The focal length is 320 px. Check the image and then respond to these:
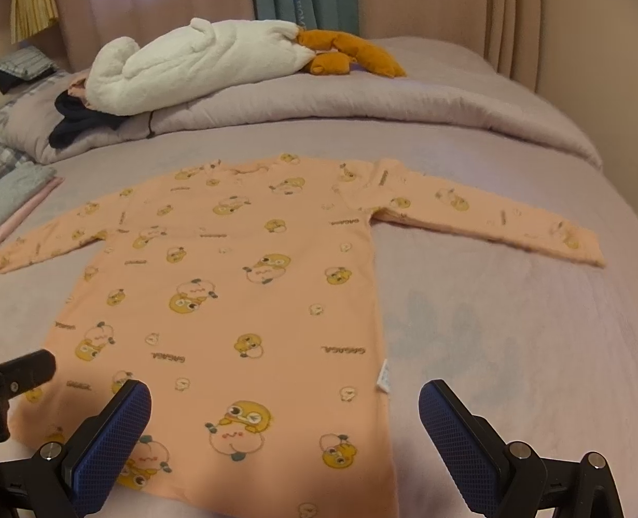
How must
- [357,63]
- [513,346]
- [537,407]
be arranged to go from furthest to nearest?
1. [357,63]
2. [513,346]
3. [537,407]

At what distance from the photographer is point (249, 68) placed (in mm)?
624

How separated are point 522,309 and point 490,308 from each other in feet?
0.113

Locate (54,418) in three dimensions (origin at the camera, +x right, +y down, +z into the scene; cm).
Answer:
(-21.8, 12.8, 17.4)

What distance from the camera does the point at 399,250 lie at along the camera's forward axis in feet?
1.023

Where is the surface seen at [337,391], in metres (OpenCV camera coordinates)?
(0.014, 0.090, 0.207)

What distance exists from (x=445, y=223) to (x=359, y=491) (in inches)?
10.86

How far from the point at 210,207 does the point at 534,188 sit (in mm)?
471

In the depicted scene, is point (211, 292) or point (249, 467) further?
point (211, 292)

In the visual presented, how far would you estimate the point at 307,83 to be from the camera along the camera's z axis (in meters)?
0.581

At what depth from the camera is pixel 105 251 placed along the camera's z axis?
0.328m

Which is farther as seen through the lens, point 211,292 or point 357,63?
point 357,63

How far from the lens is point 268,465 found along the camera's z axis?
0.168 m

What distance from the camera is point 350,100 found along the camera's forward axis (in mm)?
564

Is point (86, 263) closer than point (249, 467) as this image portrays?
No

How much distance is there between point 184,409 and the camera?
194mm

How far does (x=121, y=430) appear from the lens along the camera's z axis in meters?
0.071

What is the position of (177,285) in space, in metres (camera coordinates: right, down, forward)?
(-0.133, 0.023, 0.283)

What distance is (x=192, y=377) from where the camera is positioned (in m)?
0.214

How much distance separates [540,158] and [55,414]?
79.7 cm

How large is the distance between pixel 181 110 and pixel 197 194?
35.1 centimetres

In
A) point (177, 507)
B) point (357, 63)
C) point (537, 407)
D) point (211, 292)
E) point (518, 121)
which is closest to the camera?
point (177, 507)

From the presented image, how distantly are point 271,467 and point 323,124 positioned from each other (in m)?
0.558
